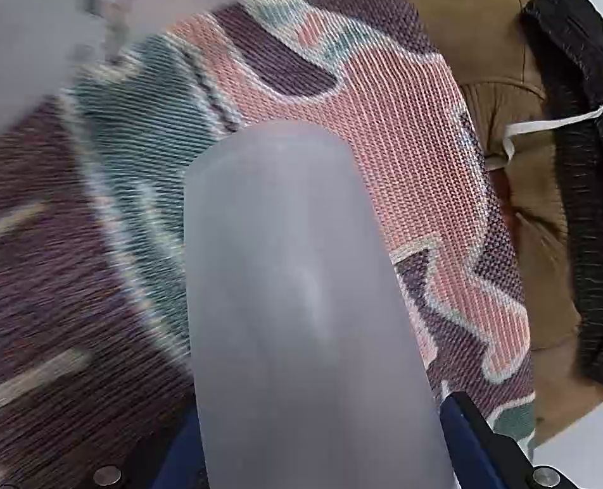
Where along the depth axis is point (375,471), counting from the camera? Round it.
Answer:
7 cm
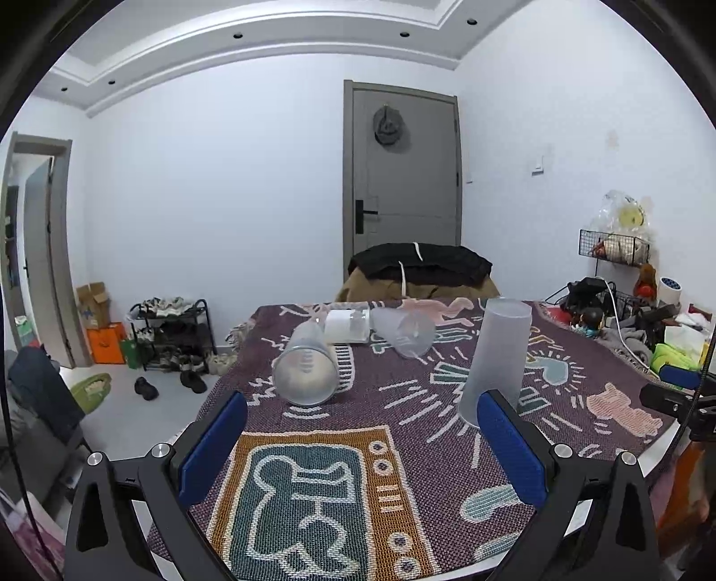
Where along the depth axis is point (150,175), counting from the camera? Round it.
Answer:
142 cm
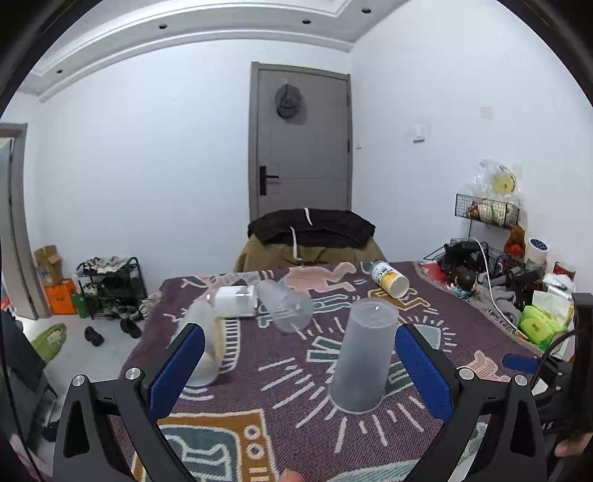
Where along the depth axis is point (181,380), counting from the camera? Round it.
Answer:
8 cm
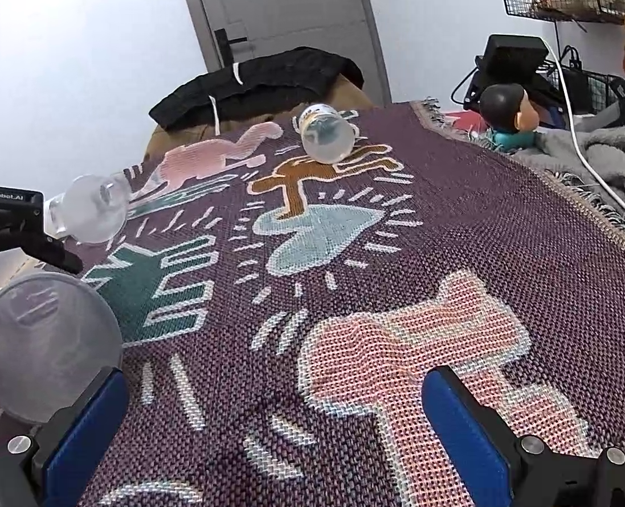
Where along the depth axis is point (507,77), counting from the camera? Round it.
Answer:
41 cm
